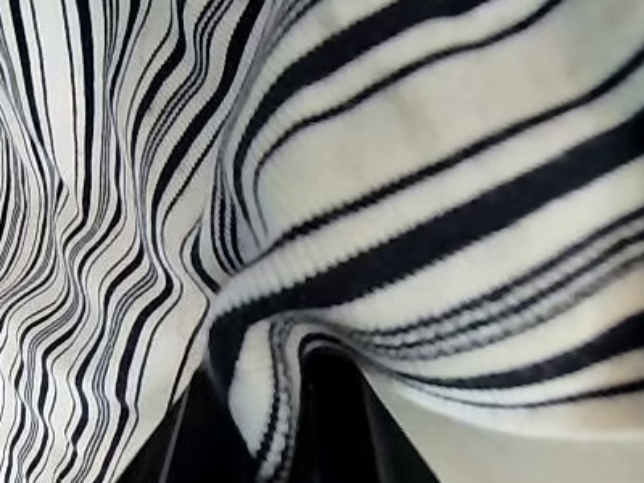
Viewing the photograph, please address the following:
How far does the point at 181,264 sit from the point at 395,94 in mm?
73

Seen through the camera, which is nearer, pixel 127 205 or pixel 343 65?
pixel 343 65

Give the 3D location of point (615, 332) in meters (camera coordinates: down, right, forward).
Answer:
(0.012, 0.039, 0.067)

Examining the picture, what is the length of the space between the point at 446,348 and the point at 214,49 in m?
0.08

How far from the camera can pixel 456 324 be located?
0.216 feet

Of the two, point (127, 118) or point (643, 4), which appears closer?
point (643, 4)

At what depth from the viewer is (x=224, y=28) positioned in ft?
0.35

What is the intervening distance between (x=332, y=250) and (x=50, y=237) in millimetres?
149

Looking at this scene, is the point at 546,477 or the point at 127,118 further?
the point at 127,118

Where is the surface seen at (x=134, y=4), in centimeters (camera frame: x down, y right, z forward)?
(-5.8, -4.7, 13.0)

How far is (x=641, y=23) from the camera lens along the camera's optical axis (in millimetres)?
70

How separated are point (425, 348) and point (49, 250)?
16.1 centimetres

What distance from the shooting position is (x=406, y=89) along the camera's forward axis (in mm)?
68

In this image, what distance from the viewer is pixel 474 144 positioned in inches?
2.58

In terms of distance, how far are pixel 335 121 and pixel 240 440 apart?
4.5 centimetres

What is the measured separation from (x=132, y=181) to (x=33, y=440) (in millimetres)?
118

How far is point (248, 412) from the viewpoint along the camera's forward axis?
0.06 meters

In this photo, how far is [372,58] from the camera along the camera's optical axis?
0.07 m

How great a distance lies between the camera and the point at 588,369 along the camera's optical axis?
0.07 m

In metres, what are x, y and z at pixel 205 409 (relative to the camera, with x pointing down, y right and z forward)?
(0.022, -0.015, 0.060)

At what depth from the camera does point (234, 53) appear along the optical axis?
10.4 cm
